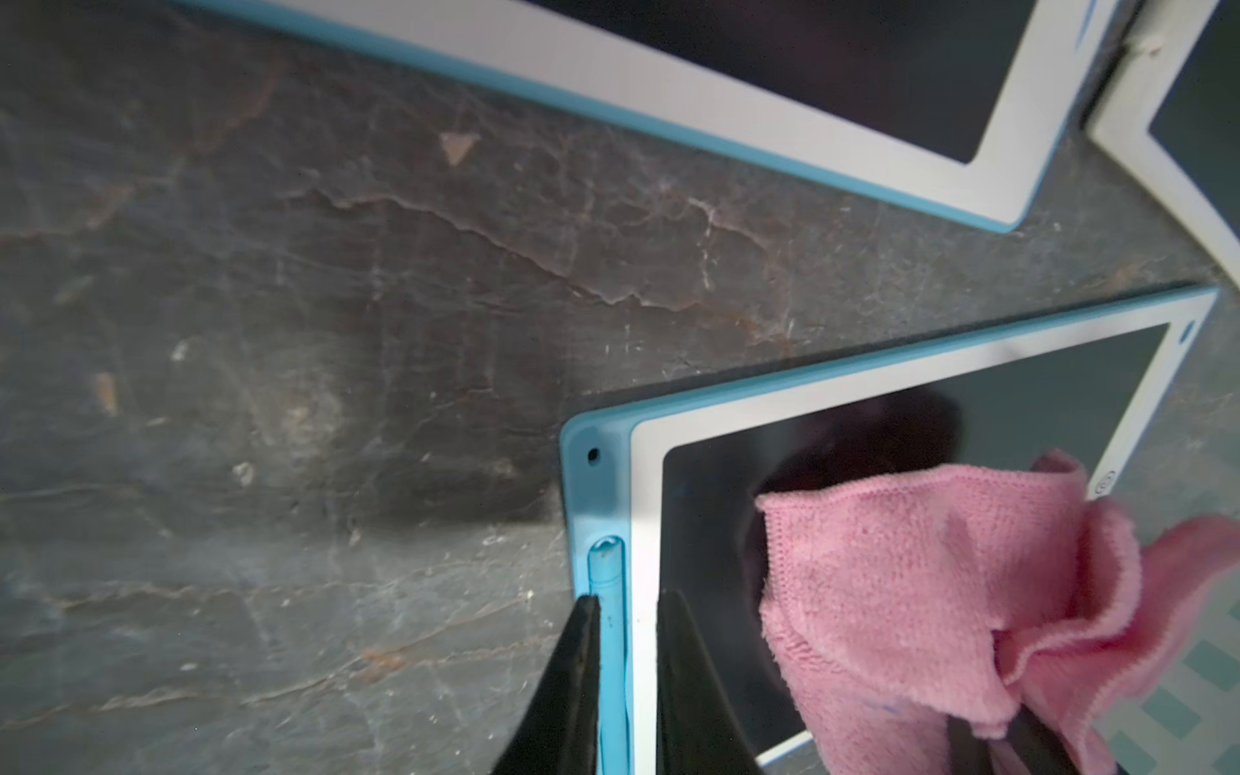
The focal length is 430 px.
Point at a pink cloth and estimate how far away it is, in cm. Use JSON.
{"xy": [958, 595], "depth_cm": 13.3}
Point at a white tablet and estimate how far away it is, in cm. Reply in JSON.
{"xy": [910, 103], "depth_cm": 9.7}
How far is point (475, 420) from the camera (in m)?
0.09
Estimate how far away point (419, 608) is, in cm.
10.6
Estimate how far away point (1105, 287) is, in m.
0.16
